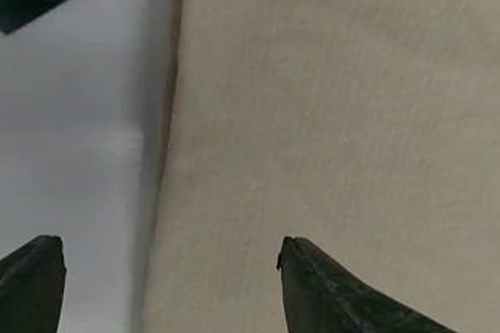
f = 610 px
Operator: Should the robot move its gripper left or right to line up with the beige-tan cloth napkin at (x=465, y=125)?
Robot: right
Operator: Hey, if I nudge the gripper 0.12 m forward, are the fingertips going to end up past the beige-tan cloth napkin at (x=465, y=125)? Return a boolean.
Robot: true
